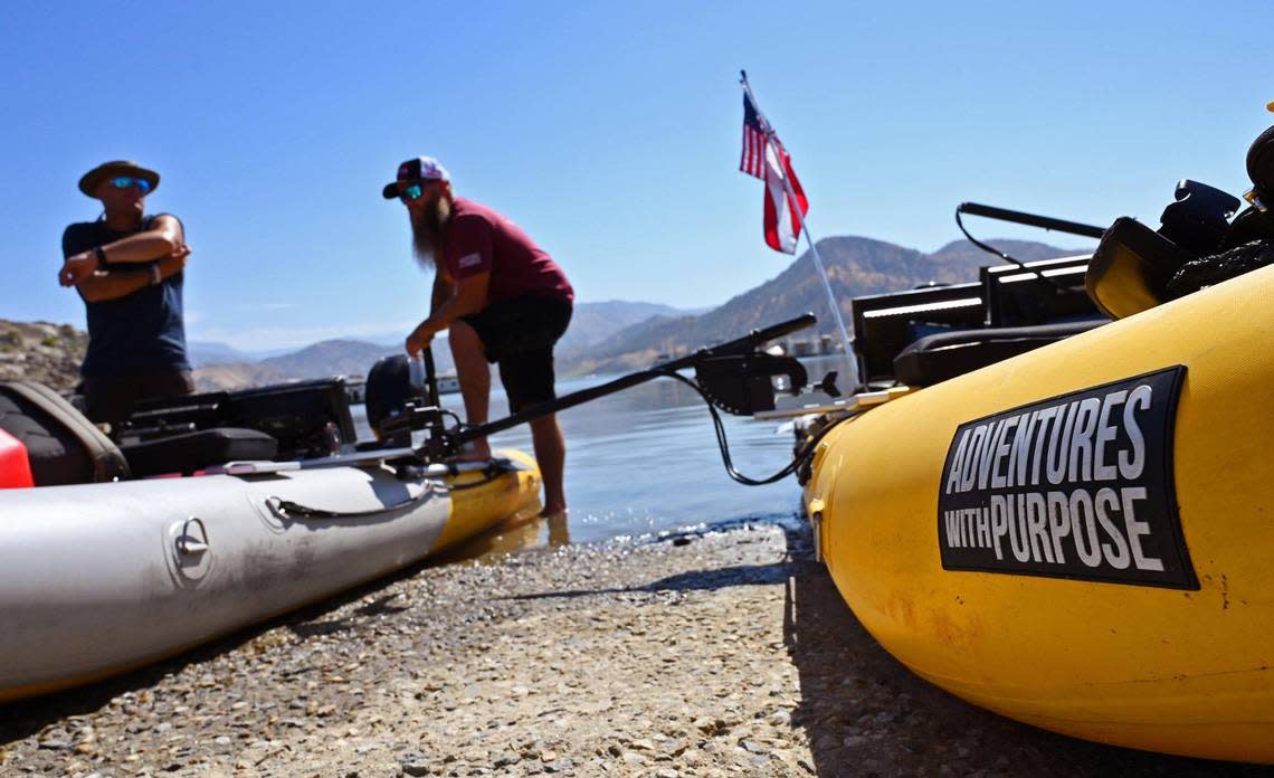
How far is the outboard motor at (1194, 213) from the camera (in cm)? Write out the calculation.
Edge pixels: (1213, 186), (1182, 249)
Physical size ≈ 15.1 cm
Size in the image = √((1213 - 1182)² + (249 - 186)²) = 70 px
Focal length ≈ 920 px
Depth = focal length · physical size / size in the image = 920 · 15.1 / 70 = 198.5 cm
